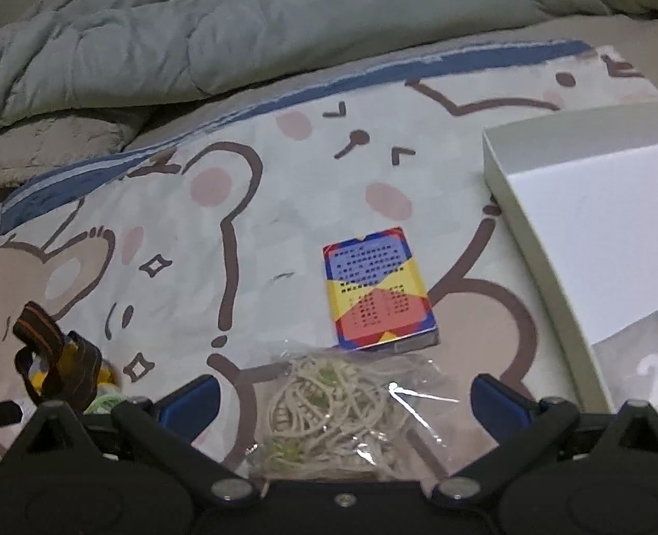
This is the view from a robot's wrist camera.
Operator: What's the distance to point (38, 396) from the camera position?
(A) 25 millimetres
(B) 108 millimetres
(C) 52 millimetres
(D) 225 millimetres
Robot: D
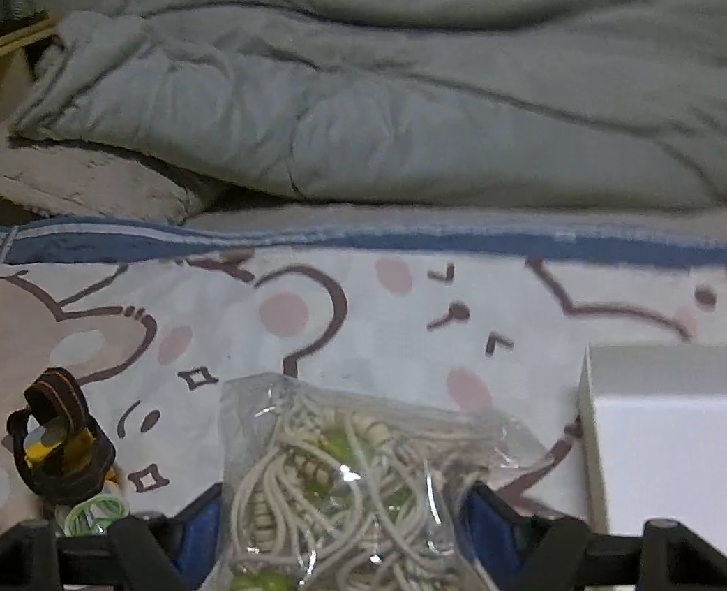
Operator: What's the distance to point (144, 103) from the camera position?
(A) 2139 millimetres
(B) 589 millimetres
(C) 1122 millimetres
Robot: B
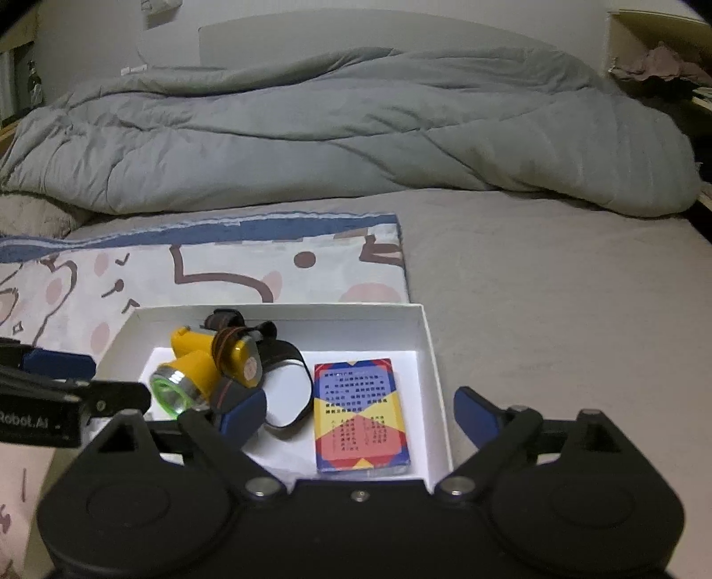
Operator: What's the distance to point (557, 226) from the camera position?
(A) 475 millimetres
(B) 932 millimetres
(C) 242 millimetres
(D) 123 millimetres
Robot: A
